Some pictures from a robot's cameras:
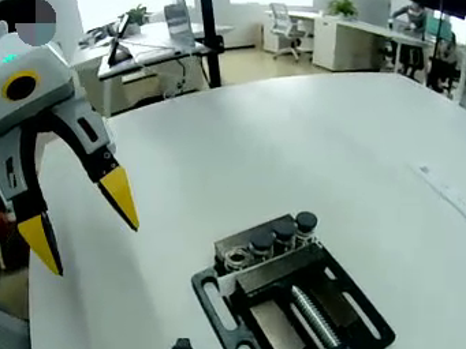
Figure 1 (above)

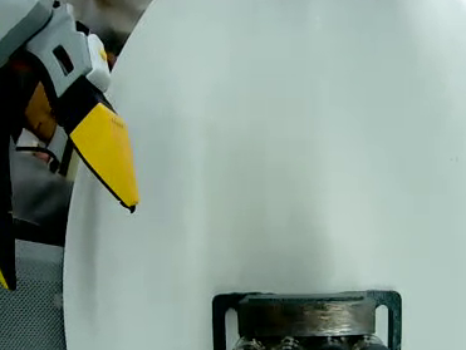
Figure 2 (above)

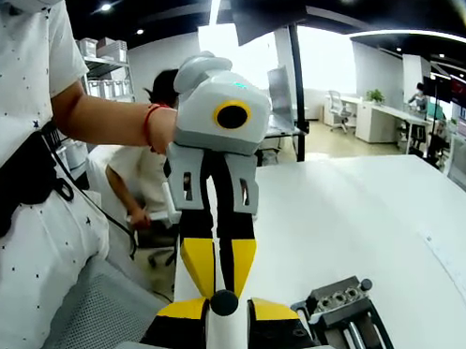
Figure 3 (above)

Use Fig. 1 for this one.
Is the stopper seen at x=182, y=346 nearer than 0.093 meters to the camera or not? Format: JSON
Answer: {"estimate": false}
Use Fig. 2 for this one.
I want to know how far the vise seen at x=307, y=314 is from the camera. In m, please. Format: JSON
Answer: {"estimate_m": 0.126}
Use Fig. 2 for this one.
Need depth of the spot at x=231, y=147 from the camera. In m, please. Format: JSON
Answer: {"estimate_m": 0.231}
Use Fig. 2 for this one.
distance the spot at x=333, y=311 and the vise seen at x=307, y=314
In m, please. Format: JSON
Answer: {"estimate_m": 0.015}
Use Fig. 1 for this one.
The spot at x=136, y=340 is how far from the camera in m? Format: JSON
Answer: {"estimate_m": 0.213}
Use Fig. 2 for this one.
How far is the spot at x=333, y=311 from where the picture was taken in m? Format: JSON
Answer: {"estimate_m": 0.123}
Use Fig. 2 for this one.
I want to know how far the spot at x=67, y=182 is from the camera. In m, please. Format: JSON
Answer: {"estimate_m": 0.390}
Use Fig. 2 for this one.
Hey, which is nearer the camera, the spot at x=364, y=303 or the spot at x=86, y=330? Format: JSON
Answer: {"estimate": "spot at x=364, y=303"}
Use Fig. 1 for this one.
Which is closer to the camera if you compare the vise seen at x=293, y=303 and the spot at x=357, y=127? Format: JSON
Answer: {"estimate": "vise seen at x=293, y=303"}
